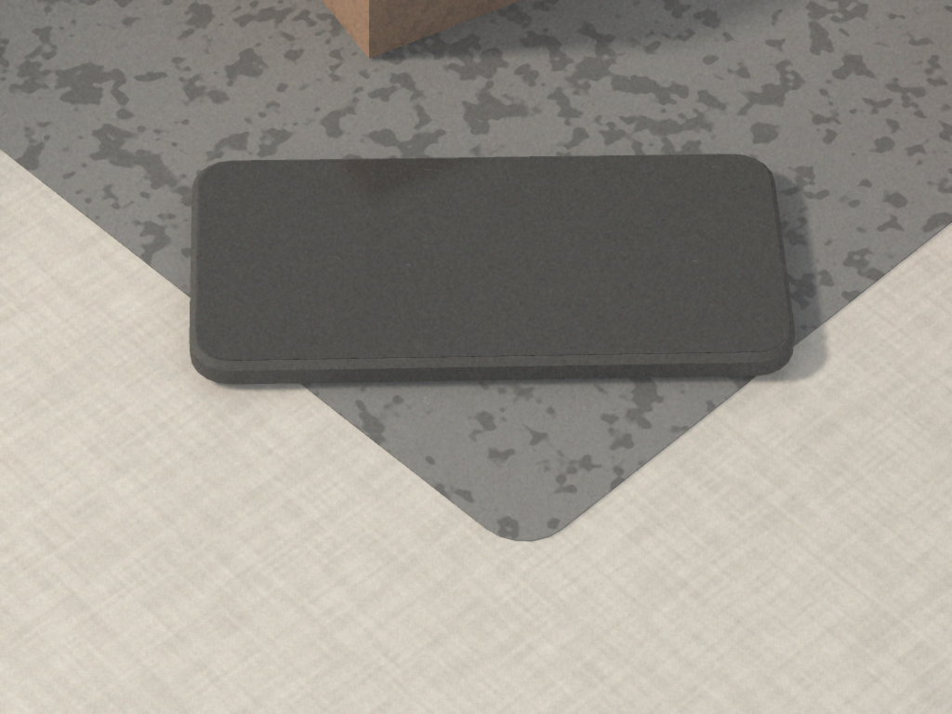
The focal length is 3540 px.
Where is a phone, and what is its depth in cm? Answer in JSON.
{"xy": [487, 269], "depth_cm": 88.1}
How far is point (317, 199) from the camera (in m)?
0.896
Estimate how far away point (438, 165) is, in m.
0.905
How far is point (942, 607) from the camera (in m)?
0.825
